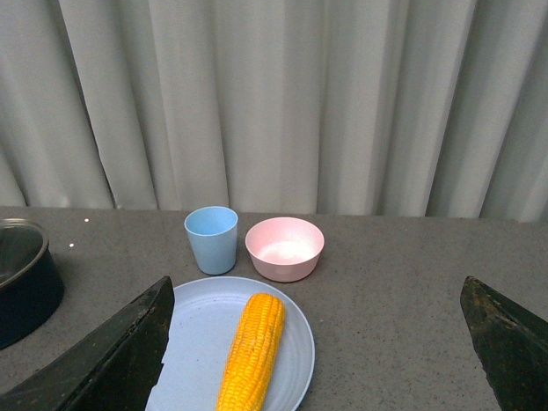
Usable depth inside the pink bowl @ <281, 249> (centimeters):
4.2 cm
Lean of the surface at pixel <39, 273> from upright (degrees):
7 deg
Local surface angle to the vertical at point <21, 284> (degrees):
7 deg
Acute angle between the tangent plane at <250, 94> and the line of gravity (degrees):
3 deg
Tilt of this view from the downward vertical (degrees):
60 deg
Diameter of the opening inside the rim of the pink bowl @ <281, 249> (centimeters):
11.2 cm
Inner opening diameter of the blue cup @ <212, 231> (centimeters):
7.0 cm
